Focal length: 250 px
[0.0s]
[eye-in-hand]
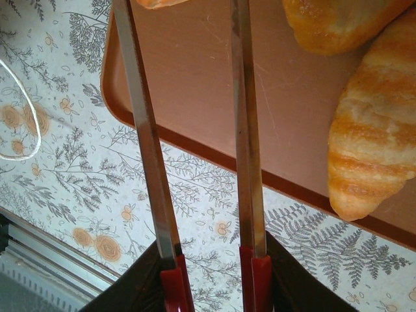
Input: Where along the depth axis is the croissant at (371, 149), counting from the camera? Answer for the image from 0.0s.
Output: ~15.4 centimetres
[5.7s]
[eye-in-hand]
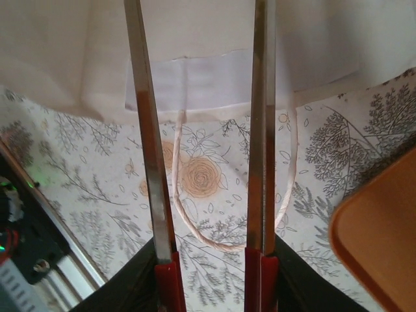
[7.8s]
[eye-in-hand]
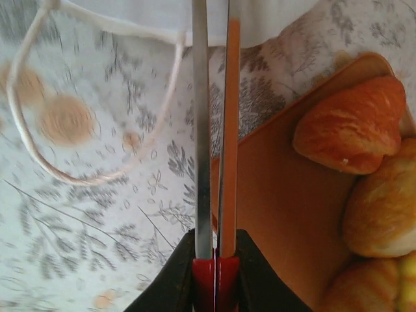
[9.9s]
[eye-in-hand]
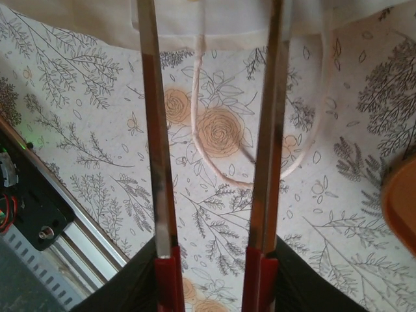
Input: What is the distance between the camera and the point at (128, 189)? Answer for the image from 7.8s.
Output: ~21.8 centimetres
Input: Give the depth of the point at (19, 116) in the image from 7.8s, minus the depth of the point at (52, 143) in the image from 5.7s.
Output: -9.2 centimetres
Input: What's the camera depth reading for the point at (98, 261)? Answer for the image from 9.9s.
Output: ~26.7 centimetres
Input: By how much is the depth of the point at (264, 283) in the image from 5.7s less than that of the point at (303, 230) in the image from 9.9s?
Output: 12.5 centimetres
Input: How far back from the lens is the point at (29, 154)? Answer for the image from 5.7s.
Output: ~29.4 centimetres
